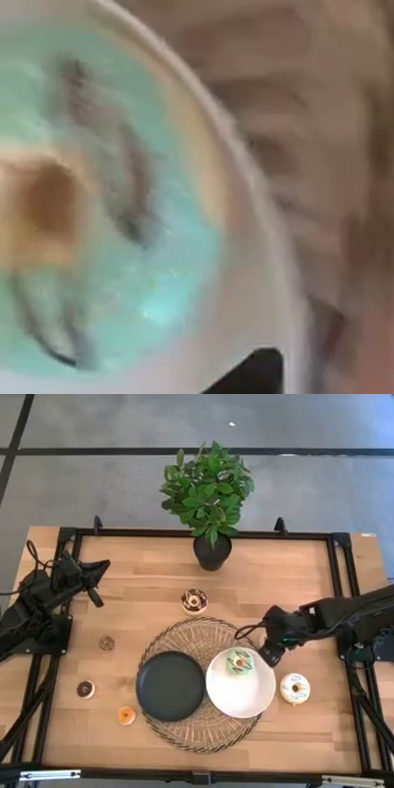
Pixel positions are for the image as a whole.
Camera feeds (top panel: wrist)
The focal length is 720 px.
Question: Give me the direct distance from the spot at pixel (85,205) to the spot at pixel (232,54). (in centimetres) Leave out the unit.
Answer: 5.7

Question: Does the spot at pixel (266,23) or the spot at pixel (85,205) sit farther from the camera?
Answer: spot at pixel (266,23)

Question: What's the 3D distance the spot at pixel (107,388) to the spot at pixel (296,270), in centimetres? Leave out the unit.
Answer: 6.3

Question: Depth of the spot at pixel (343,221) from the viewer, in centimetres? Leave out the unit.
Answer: 17.2

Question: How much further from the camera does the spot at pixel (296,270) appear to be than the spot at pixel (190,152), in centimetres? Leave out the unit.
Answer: 2.6

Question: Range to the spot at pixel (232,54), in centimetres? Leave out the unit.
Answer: 18.5

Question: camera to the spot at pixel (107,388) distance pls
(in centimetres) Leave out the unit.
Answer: 19.8

